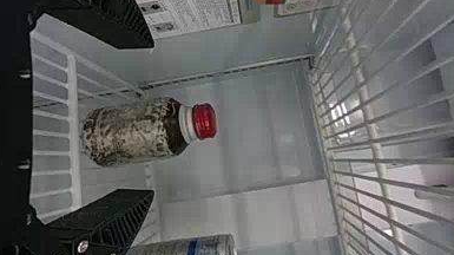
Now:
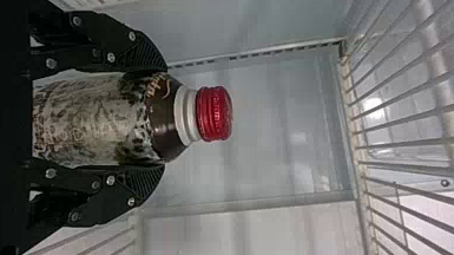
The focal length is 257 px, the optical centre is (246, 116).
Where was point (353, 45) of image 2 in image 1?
[317, 60]
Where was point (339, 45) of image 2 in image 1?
[308, 60]
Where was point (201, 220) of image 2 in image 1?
[206, 201]
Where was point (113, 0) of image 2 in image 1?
hidden
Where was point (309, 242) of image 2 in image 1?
[293, 213]
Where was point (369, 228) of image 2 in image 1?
[337, 198]
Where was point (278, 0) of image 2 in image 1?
[260, 33]
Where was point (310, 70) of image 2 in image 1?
[288, 79]
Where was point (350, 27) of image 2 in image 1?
[315, 47]
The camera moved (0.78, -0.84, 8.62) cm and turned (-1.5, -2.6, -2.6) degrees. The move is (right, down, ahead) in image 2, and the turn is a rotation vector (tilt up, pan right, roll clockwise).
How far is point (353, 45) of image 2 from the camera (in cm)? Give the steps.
Same point in image 1: (317, 60)
Lens distortion: small
With the camera's turn undone = (317, 60) rotated by (1.5, 2.6, 2.6) degrees = (333, 56)
Shift in x = 333 - 353 = -20 px
Pixels from centre = 333 - 246 = 87 px
Depth = (focal length · move right - pixels from centre · move ahead) / shift = (257 · 0.78 - 87 · 8.62) / (-20) = (200.46 - 749.94) / (-20) = -549.48 / (-20) = 27.5 cm
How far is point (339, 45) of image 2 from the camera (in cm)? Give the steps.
Same point in image 1: (308, 60)
Lens distortion: small
With the camera's turn undone = (308, 60) rotated by (1.5, 2.6, 2.6) degrees = (324, 55)
Shift in x = 324 - 339 = -15 px
Pixels from centre = 324 - 246 = 78 px
Depth = (focal length · move right - pixels from centre · move ahead) / shift = (257 · 0.78 - 78 · 8.62) / (-15) = (200.46 - 672.36) / (-15) = -471.9 / (-15) = 31.5 cm
